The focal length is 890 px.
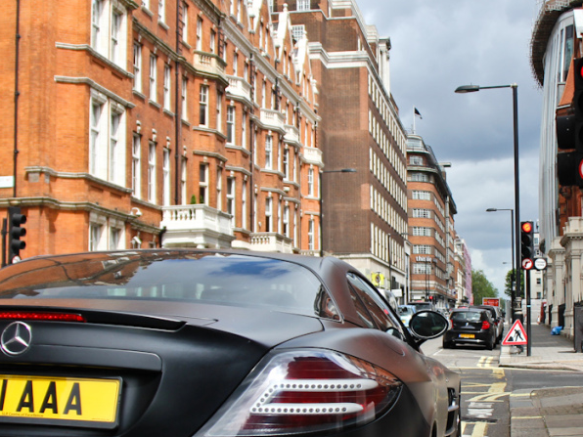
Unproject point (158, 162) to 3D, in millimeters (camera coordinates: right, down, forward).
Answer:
(-5361, -2224, 36410)

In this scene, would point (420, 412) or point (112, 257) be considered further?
point (112, 257)

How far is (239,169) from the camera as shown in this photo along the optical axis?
46.2 m

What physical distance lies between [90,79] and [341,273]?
26554 mm

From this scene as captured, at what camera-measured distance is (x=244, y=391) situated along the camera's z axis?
2455mm

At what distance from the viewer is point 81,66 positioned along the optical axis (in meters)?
28.8

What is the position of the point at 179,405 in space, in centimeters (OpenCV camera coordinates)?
(-31, 51, 243)

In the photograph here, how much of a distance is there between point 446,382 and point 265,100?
4981 centimetres

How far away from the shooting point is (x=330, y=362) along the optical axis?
2.57 m

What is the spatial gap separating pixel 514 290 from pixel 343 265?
26.9 meters

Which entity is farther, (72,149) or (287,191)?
(287,191)

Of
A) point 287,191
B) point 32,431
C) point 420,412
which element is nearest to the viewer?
point 32,431

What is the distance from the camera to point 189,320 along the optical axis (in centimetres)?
262

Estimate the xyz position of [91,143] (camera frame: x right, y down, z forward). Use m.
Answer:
(-6.60, -2.46, 29.75)

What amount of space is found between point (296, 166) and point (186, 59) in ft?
72.2

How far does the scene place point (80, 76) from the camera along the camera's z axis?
28653mm

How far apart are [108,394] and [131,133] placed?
31022 millimetres

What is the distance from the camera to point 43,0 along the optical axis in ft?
91.8

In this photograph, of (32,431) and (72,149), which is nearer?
(32,431)

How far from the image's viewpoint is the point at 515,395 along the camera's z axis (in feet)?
42.2

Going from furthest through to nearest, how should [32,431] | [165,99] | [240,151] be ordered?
[240,151], [165,99], [32,431]

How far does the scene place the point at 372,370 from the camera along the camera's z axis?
2.72 m

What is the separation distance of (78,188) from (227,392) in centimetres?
2672
